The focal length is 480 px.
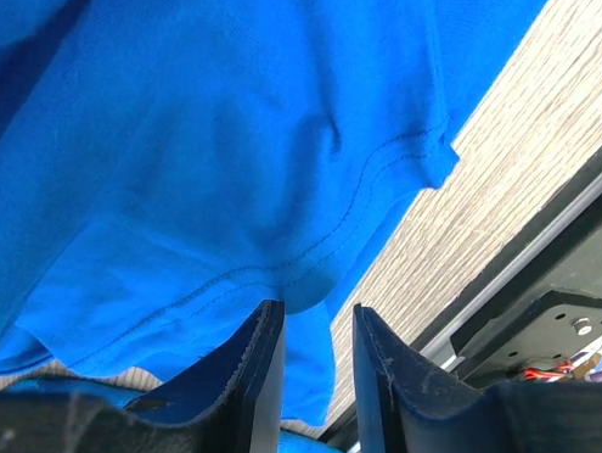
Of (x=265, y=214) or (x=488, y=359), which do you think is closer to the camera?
(x=265, y=214)

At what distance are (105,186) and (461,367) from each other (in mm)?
261

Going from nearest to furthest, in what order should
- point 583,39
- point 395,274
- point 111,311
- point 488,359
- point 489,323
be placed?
point 583,39, point 111,311, point 395,274, point 489,323, point 488,359

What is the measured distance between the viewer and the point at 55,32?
9.2 cm

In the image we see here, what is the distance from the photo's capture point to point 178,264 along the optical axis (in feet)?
0.527

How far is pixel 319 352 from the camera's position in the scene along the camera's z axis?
196 mm

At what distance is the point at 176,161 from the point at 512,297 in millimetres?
202

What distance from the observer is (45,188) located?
9.6cm

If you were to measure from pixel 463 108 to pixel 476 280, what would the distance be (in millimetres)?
131

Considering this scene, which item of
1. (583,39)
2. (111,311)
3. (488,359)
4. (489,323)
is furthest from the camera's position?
(488,359)

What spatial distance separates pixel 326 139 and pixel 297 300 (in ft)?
0.214

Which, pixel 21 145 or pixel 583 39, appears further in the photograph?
pixel 583 39

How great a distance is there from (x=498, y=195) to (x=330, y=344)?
91 millimetres

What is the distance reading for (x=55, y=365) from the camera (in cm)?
21.5

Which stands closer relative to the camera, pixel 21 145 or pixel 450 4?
pixel 21 145

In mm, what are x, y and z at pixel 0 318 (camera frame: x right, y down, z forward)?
(-66, 20, 107)

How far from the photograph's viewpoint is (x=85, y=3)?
89mm

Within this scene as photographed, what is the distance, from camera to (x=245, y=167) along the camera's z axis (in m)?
0.136

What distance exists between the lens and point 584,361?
1.025ft

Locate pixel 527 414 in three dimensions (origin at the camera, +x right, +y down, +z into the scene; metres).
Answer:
(0.016, 0.013, 0.032)

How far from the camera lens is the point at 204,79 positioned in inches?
4.45

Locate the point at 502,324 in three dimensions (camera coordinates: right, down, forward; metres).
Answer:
(0.118, 0.057, 0.270)

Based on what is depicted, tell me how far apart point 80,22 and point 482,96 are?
0.108m
